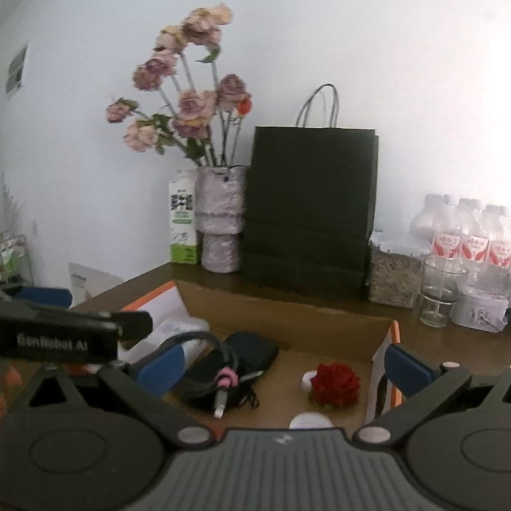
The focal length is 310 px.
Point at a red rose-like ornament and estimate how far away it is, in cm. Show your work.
Location: (336, 385)
Edges: (310, 380), (360, 387)
Size in pixels = √((360 − 310)² + (387 − 380)²) = 50 px
True size ≈ 5.6 cm
Distance from the camera = focal length × true size / size in pixels = 310 × 5.6 / 50 = 34.7 cm
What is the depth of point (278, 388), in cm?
35.1
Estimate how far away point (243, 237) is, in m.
0.703
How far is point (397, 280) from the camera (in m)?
0.558
